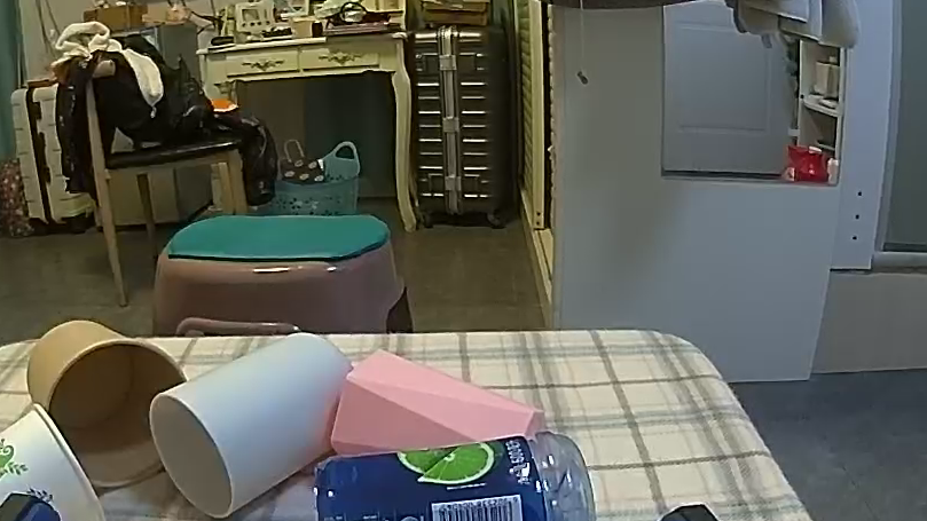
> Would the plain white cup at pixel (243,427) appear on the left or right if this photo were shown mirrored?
right
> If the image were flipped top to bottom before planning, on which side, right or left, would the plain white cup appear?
left
